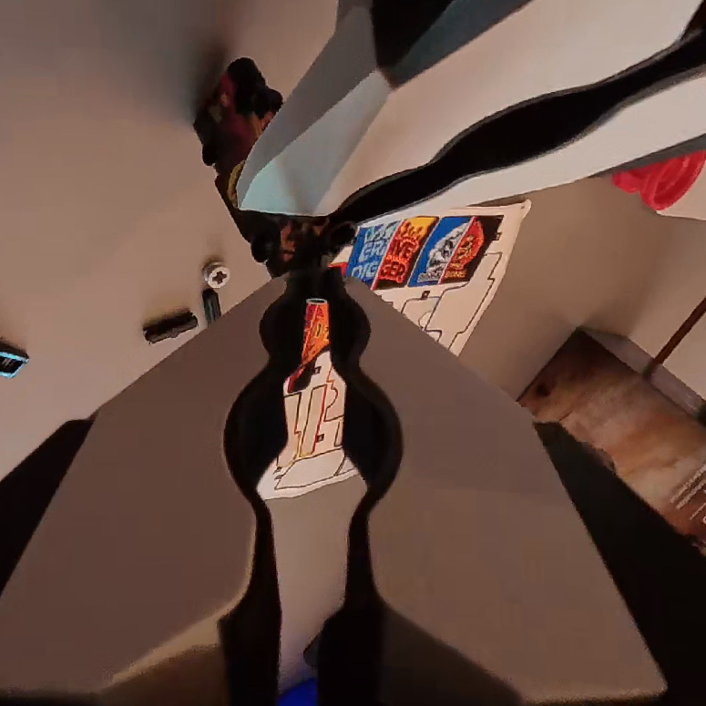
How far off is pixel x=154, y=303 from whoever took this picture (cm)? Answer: 21.2
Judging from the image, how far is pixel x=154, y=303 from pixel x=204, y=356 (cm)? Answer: 11.4
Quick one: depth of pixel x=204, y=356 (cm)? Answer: 10.6
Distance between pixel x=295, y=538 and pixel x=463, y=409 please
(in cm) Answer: 27.6
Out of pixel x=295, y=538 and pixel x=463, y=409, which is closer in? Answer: pixel x=463, y=409
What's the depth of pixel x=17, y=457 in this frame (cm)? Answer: 21.8
